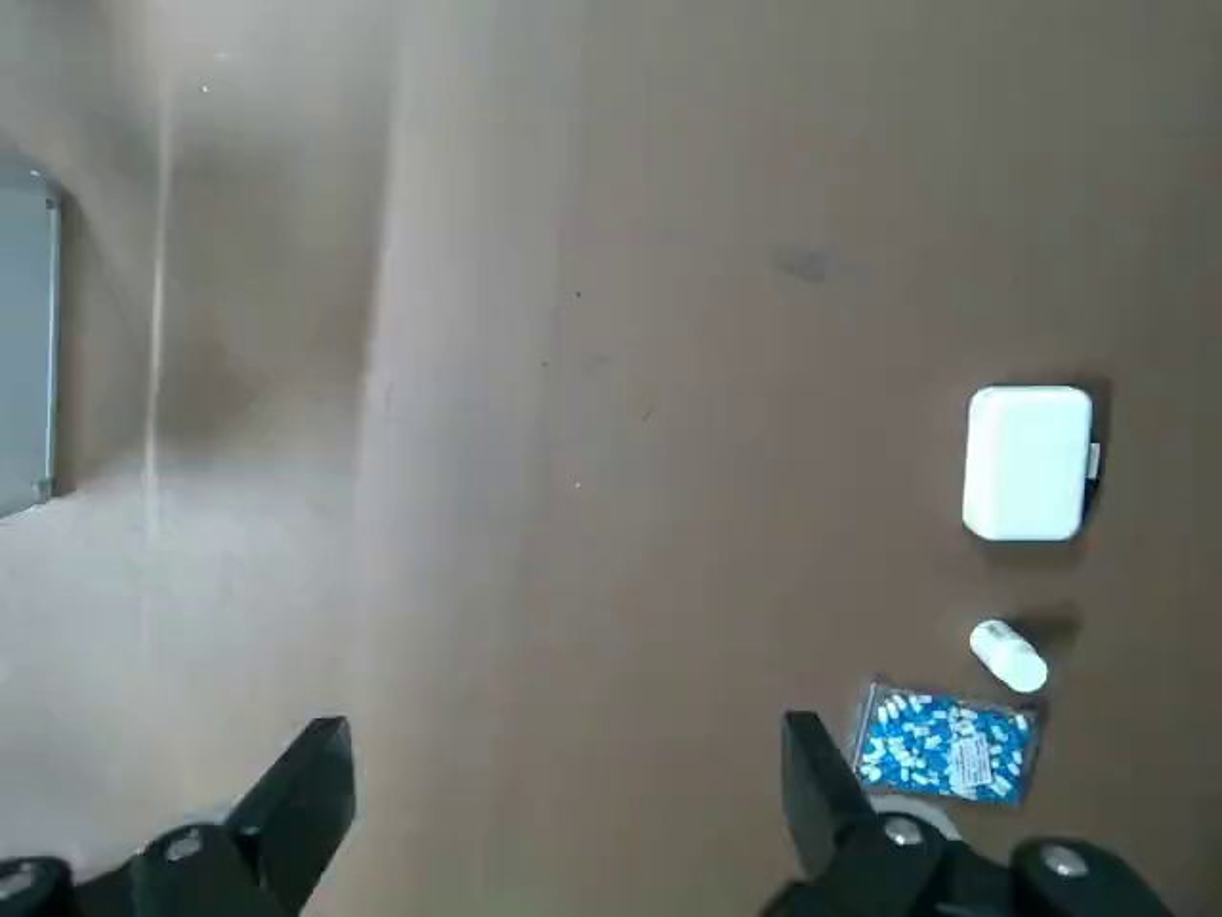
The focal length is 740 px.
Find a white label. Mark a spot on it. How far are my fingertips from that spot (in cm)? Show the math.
Where the fingertips would meet: at (573, 720), depth ≈ 15.6 cm
White label: at (969, 763), depth ≈ 57.7 cm
Forward = object depth - fingertip depth = 57.7 - 15.6 = 42.1 cm
Right of the fingertips ≈ 28.8 cm
Down from the fingertips ≈ 18.2 cm
Total distance = √(forward² + right² + down²) = √(42.1² + 28.8² + 18.2²) = 54.2 cm
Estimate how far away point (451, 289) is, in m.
0.537
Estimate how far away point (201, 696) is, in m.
0.610
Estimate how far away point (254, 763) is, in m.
0.619
